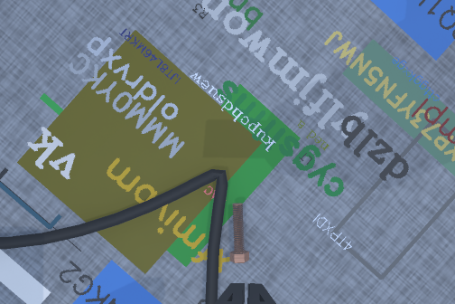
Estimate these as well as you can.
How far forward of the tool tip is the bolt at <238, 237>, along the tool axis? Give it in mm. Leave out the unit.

82

